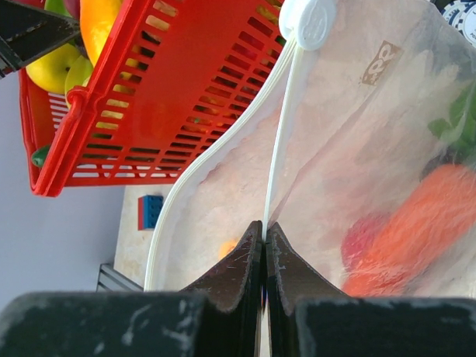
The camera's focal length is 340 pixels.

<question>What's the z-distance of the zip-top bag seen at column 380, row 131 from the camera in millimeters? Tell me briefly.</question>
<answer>170 mm.</answer>
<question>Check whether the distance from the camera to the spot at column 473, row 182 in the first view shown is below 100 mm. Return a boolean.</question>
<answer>False</answer>
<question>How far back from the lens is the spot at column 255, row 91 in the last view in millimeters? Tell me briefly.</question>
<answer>About 460 mm from the camera.</answer>
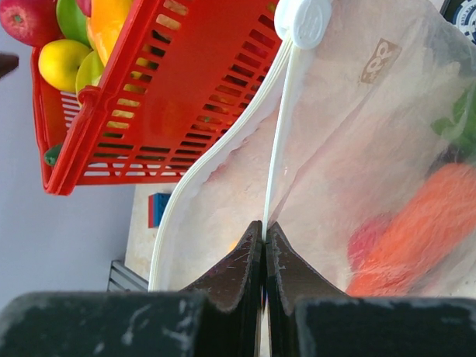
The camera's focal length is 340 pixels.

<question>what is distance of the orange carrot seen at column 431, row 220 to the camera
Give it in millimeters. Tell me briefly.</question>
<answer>234 mm or so.</answer>
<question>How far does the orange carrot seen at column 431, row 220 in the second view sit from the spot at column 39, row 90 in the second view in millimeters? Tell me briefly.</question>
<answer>They're about 562 mm apart.</answer>
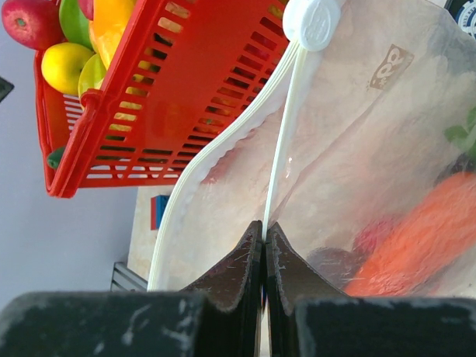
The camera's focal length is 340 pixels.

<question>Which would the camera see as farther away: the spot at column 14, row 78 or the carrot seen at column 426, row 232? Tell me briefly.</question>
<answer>Probably the spot at column 14, row 78.</answer>
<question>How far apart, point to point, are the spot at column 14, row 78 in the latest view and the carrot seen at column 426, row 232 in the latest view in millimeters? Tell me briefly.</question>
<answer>Looks like 761 mm.</answer>
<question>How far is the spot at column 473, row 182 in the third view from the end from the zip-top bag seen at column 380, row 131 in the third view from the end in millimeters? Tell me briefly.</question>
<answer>Roughly 118 mm.</answer>
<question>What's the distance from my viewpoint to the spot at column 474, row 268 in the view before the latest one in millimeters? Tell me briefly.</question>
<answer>About 273 mm from the camera.</answer>
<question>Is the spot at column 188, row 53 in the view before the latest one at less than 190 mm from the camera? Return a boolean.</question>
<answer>False</answer>
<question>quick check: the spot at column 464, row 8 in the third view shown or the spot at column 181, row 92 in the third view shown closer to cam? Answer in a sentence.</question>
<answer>The nearer one is the spot at column 464, row 8 in the third view shown.</answer>
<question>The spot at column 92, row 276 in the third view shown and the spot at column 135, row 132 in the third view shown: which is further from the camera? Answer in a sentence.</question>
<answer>The spot at column 92, row 276 in the third view shown is deeper.</answer>
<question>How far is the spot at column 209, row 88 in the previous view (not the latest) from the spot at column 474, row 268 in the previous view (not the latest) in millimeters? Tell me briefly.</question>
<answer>That's roughly 332 mm.</answer>
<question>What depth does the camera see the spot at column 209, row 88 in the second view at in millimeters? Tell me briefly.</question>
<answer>404 mm or so.</answer>
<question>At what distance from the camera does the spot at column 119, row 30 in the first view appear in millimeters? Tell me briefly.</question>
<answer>Roughly 305 mm from the viewpoint.</answer>
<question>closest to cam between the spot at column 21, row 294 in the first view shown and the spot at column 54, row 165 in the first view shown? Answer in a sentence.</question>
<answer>The spot at column 54, row 165 in the first view shown is nearer.</answer>
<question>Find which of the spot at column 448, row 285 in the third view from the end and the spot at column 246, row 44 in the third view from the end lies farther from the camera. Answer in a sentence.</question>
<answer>The spot at column 246, row 44 in the third view from the end lies farther out.</answer>
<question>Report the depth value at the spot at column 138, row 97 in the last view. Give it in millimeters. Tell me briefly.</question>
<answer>I'd estimate 367 mm.</answer>
